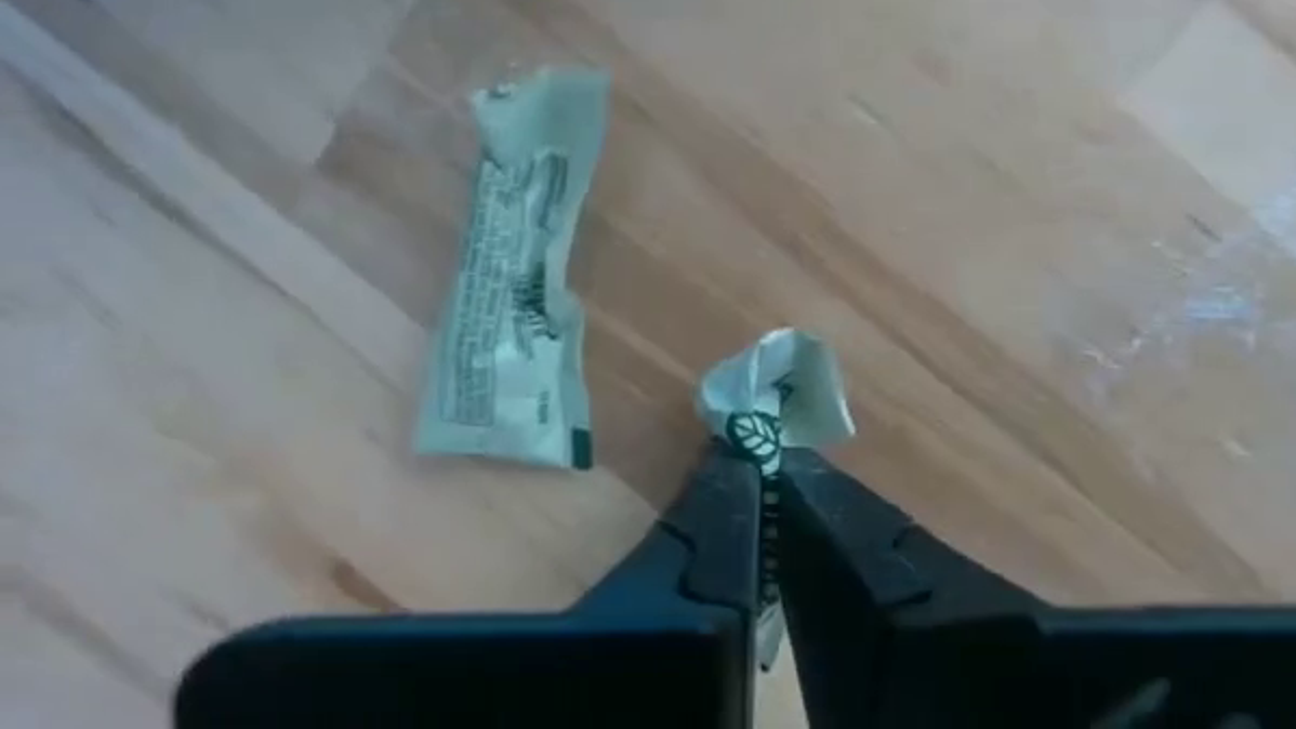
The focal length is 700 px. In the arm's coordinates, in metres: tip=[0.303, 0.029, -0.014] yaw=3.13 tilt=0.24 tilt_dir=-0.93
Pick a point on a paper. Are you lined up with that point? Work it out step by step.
Paper: at (503, 407)
Spot straight below the gripper: (769, 462)
Error right in the image ~ -0.040 m
Error up in the image ~ 0.009 m
Image right, in the arm's axes = (cos(yaw), sin(yaw)) = (cos(3.13), sin(3.13)) = (-1.000, 0.012)
Image up, in the arm's axes = (-sin(yaw), cos(yaw)) = (-0.012, -1.000)
Move = error right * image right + error up * image up = -0.040 * (-1.000, 0.012) + 0.009 * (-0.012, -1.000) = (0.040, -0.009) m
New position = tip + move = (0.303, 0.029) + (0.040, -0.009) = (0.343, 0.020) m
Distance to move = sqrt(0.040**2 + (-0.009)**2) = 0.041 m
Lined up (within 0.02 m)? 0.041 >= 0.02, so no
